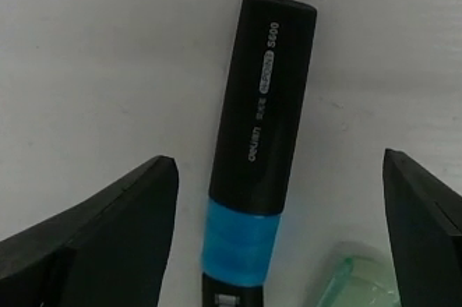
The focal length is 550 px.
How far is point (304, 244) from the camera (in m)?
0.209
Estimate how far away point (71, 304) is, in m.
0.081
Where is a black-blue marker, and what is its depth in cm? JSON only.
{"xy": [275, 27], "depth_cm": 16.9}
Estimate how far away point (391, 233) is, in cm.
13.6
